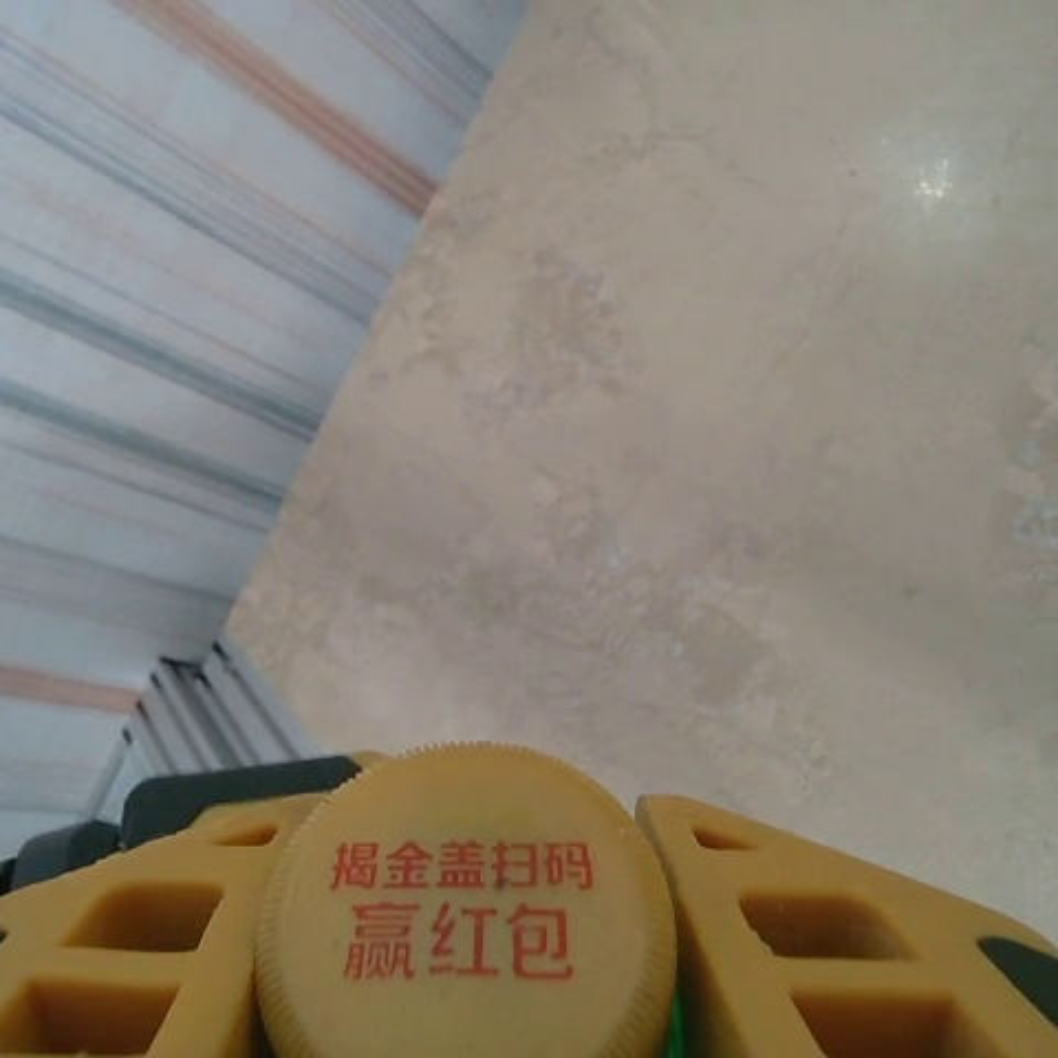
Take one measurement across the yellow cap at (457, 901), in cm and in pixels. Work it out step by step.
True size ~ 3.0 cm
Endpoints: (265, 901), (668, 901)
Size in the image = 668 - 265 = 403 px
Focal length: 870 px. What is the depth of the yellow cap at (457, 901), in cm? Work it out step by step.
Distance = focal length * true size / size in the image = 870 * 3.0 / 403 = 6.5 cm
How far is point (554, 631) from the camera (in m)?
0.478
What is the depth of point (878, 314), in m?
0.399
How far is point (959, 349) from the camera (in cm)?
36.8
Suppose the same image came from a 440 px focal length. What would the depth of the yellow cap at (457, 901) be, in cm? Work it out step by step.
Distance = focal length * true size / size in the image = 440 * 3.0 / 403 = 3.3 cm
